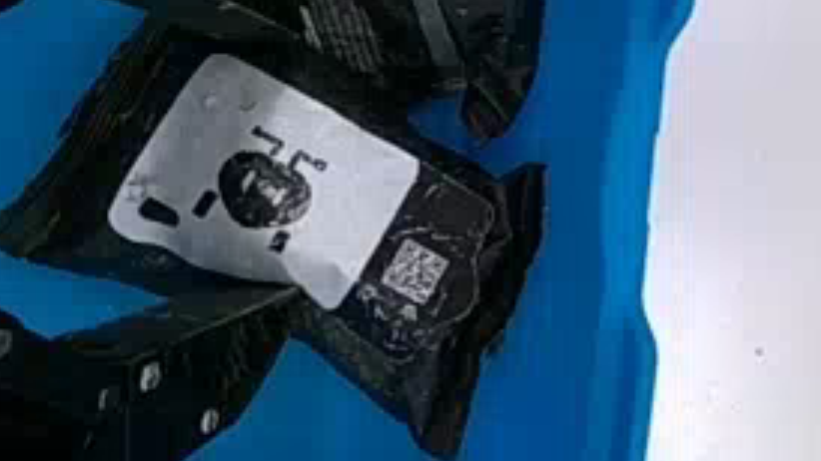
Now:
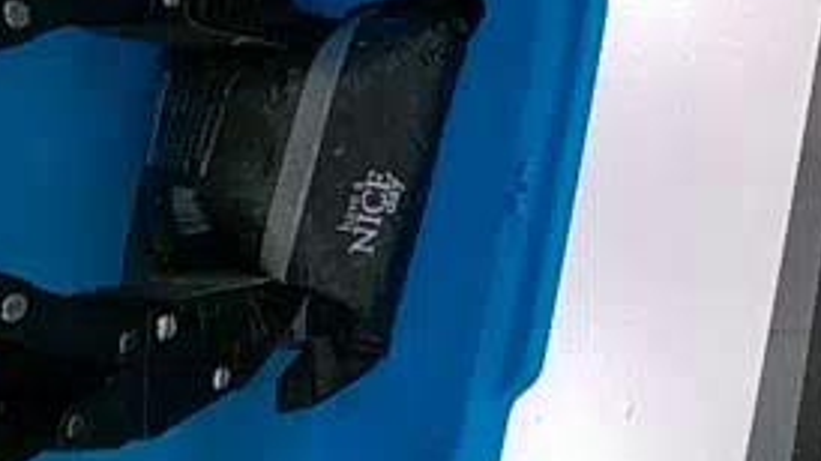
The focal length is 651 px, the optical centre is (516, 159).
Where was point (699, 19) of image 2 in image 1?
out of view
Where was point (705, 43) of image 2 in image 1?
out of view
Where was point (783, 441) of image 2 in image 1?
out of view
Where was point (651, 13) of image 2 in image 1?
out of view
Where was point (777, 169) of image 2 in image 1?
out of view
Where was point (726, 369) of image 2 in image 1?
out of view
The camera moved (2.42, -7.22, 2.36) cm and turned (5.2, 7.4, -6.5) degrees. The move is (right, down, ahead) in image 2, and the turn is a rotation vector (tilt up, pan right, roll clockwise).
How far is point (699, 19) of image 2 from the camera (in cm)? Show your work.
Same point in image 1: out of view, so can't triangulate
Estimated depth ≈ 27.9 cm
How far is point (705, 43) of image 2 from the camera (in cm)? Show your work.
Same point in image 1: out of view, so can't triangulate
Estimated depth ≈ 28.1 cm
